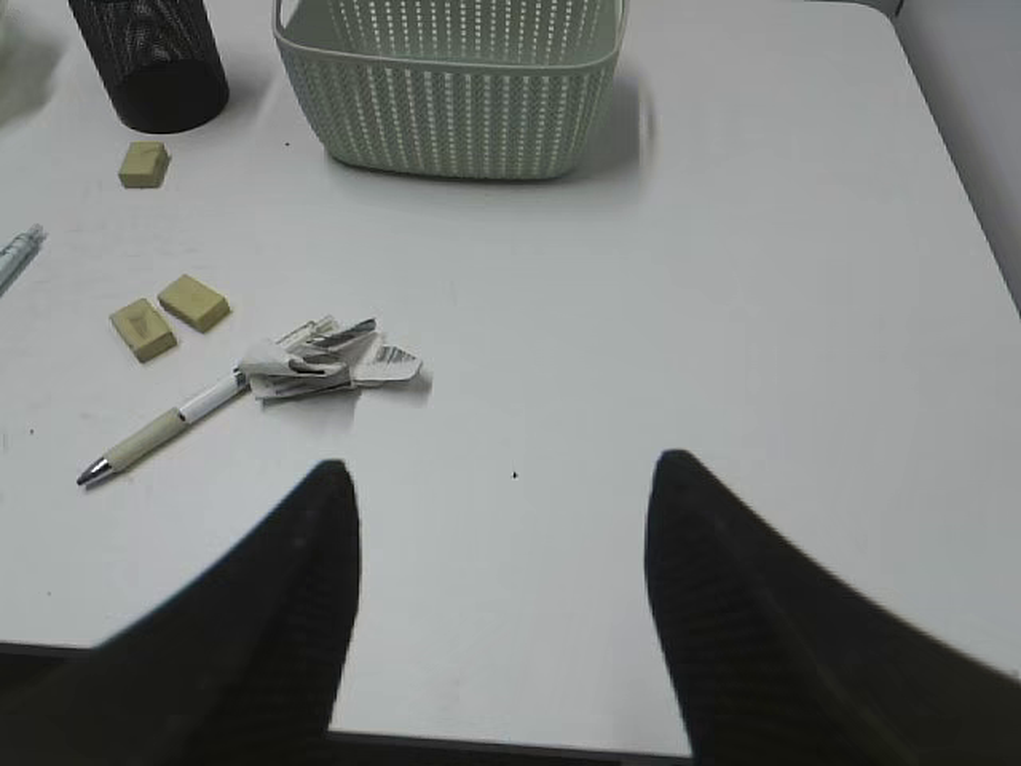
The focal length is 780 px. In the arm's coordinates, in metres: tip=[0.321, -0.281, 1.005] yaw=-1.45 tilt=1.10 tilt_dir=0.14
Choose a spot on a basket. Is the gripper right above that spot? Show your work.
Basket: pixel (455, 88)
Spot straight below the gripper: below the picture
Offset right in the picture ≈ -0.025 m
Offset up in the picture ≈ 0.340 m
Picture right, in the arm's axes = (cos(yaw), sin(yaw)) = (cos(-1.45), sin(-1.45)) = (0.121, -0.993)
Picture up, in the arm's axes = (-sin(yaw), cos(yaw)) = (0.993, 0.121)
Move = offset right · picture right + offset up · picture up = -0.025 · (0.121, -0.993) + 0.340 · (0.993, 0.121) = (0.335, 0.066) m
Goal = tip + move = (0.321, -0.281) + (0.335, 0.066) = (0.656, -0.215) m
Distance to move = √(0.335² + 0.066²) = 0.341 m
Lined up (within 0.02 m)? 0.341 ≥ 0.02, so no
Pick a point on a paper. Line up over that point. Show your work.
Paper: pixel (321, 358)
Spot straight below the gripper: below the picture
Offset right in the picture ≈ -0.096 m
Offset up in the picture ≈ 0.197 m
Picture right, in the arm's axes = (cos(yaw), sin(yaw)) = (cos(-1.45), sin(-1.45)) = (0.121, -0.993)
Picture up, in the arm's axes = (-sin(yaw), cos(yaw)) = (0.993, 0.121)
Move = offset right · picture right + offset up · picture up = -0.096 · (0.121, -0.993) + 0.197 · (0.993, 0.121) = (0.184, 0.119) m
Goal = tip + move = (0.321, -0.281) + (0.184, 0.119) = (0.505, -0.162) m
Distance to move = √(0.184² + 0.119²) = 0.219 m
Lined up to begin with (within 0.02 m)? 0.219 ≥ 0.02, so no
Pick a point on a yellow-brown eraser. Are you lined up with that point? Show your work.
Yellow-brown eraser: pixel (147, 334)
Spot straight below the gripper: below the picture
Offset right in the picture ≈ -0.190 m
Offset up in the picture ≈ 0.218 m
Picture right, in the arm's axes = (cos(yaw), sin(yaw)) = (cos(-1.45), sin(-1.45)) = (0.121, -0.993)
Picture up, in the arm's axes = (-sin(yaw), cos(yaw)) = (0.993, 0.121)
Move = offset right · picture right + offset up · picture up = -0.190 · (0.121, -0.993) + 0.218 · (0.993, 0.121) = (0.193, 0.215) m
Goal = tip + move = (0.321, -0.281) + (0.193, 0.215) = (0.514, -0.066) m
Distance to move = √(0.193² + 0.215²) = 0.289 m
Lined up (within 0.02 m)? 0.289 ≥ 0.02, so no
